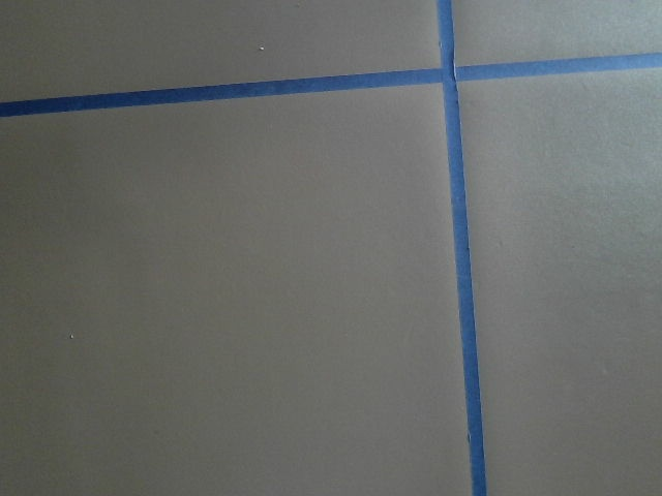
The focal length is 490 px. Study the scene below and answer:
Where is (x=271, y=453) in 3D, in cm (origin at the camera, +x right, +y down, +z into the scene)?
(-4.3, 14.1, 35.0)

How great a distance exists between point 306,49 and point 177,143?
0.11m

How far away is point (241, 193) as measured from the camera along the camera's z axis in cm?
34.5

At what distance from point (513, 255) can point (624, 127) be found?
12.0cm

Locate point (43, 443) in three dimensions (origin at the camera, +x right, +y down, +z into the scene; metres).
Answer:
(-0.207, 0.135, 0.351)

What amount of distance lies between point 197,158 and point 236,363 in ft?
0.49

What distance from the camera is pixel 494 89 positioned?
34.3 cm

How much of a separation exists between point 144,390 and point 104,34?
0.25 metres

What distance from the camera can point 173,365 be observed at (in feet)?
1.14

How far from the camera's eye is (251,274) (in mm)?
347

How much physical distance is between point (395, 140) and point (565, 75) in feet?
0.42

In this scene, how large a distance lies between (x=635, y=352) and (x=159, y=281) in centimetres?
34.4

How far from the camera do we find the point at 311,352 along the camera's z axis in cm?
34.8

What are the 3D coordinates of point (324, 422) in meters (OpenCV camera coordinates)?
(-0.005, 0.119, 0.350)

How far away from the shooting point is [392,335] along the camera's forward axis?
1.141 ft

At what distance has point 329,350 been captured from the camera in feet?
1.14

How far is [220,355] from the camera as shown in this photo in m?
0.35

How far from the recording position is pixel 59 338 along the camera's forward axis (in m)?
0.35
